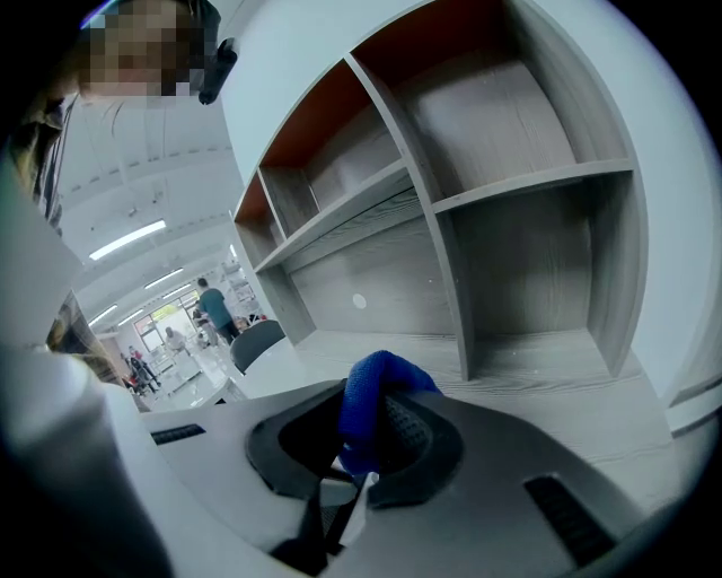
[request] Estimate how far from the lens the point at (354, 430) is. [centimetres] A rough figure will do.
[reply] 7cm
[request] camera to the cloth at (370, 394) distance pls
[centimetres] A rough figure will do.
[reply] 8cm
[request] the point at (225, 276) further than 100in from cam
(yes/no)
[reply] yes
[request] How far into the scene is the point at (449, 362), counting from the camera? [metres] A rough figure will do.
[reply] 0.30m
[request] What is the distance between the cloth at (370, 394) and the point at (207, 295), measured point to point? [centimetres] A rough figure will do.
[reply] 393cm
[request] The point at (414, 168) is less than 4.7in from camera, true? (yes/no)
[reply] no
